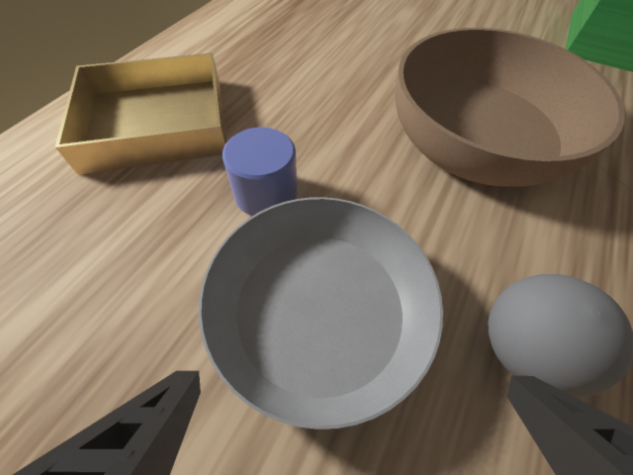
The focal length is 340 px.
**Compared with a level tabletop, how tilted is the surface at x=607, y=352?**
Around 34°.

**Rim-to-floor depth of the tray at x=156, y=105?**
Around 0.7 inches.

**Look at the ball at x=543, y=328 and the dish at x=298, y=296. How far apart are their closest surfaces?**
Around 0.7 inches.

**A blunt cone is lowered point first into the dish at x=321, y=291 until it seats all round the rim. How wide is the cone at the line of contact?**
Around 3.5 inches.

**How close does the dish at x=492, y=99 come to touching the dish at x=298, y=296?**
Around 2.0 inches.

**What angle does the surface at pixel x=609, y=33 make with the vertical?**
Around 0°.

